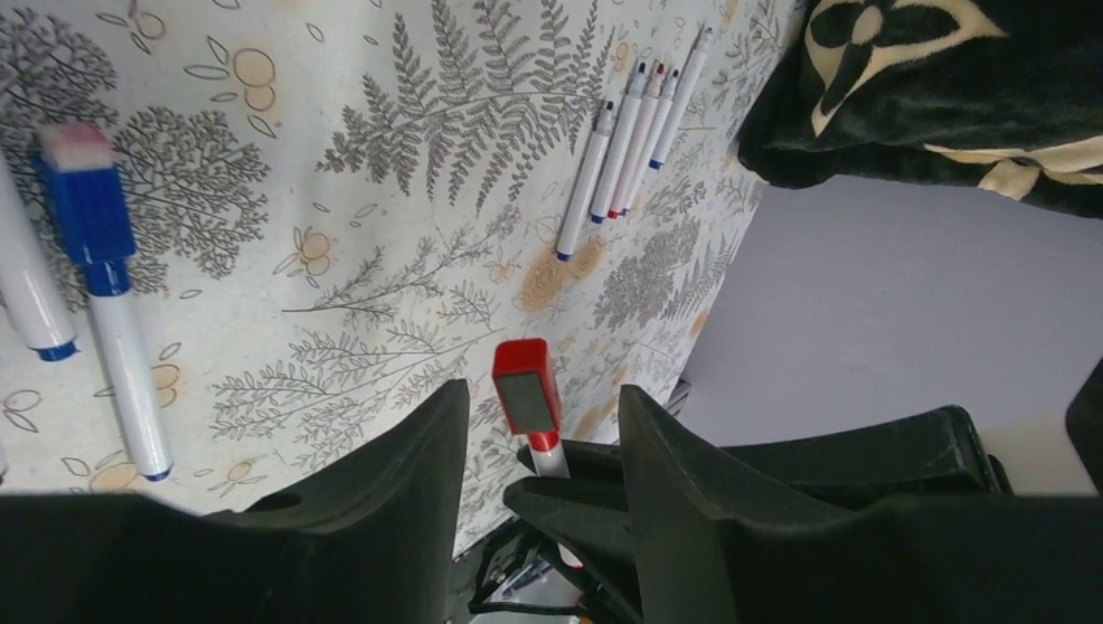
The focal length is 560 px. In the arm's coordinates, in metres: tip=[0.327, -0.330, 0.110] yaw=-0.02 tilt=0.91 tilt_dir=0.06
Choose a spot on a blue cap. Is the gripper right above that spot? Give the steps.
Blue cap: at (86, 191)
Where the gripper would land: (320, 242)
Error right in the image ≈ -0.050 m
Error up in the image ≈ 0.052 m
Image right, in the arm's axes = (cos(yaw), sin(yaw)) = (cos(-0.02), sin(-0.02)) = (1.000, -0.020)
Image up, in the arm's axes = (-sin(yaw), cos(yaw)) = (0.020, 1.000)
Move = error right · image right + error up · image up = -0.050 · (1.000, -0.020) + 0.052 · (0.020, 1.000) = (-0.049, 0.053) m
Target = tip + move = (0.327, -0.330) + (-0.049, 0.053) = (0.278, -0.277) m
Distance to move = √((-0.049)² + 0.053²) = 0.072 m
Lined up (within 0.02 m)? 0.072 ≥ 0.02, so no
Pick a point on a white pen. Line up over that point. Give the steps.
White pen: at (598, 139)
Where the gripper would land: (320, 242)
Error right in the image ≈ 0.152 m
Error up in the image ≈ -0.023 m (measured in the arm's xy plane; from this camera angle, the point appears above the landing spot)
Image right, in the arm's axes = (cos(yaw), sin(yaw)) = (cos(-0.02), sin(-0.02)) = (1.000, -0.020)
Image up, in the arm's axes = (-sin(yaw), cos(yaw)) = (0.020, 1.000)
Move = error right · image right + error up · image up = 0.152 · (1.000, -0.020) + (-0.023) · (0.020, 1.000) = (0.152, -0.026) m
Target = tip + move = (0.327, -0.330) + (0.152, -0.026) = (0.479, -0.356) m
Distance to move = √(0.152² + (-0.026)²) = 0.154 m
Lined up before moving (within 0.02 m)? 0.154 ≥ 0.02, so no
